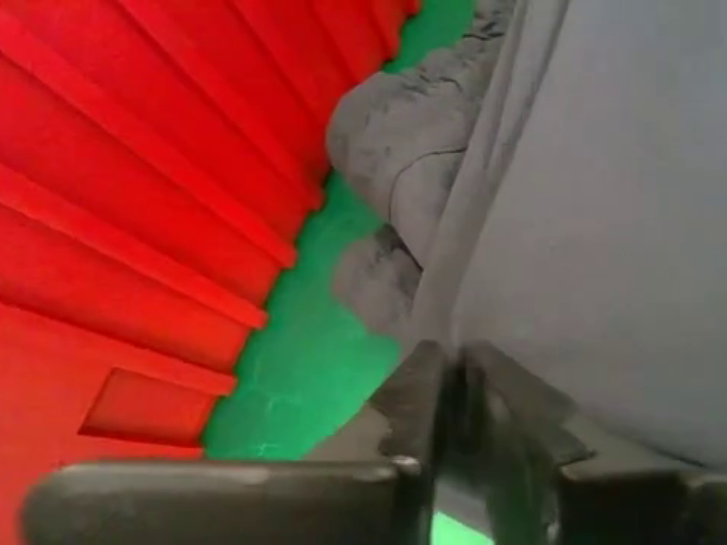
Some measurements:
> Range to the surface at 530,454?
approximately 2.4 in
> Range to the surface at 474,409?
approximately 3.5 in
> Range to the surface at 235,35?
approximately 6.8 in
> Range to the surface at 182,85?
approximately 6.4 in
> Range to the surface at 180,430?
approximately 7.8 in
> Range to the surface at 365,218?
approximately 8.8 in
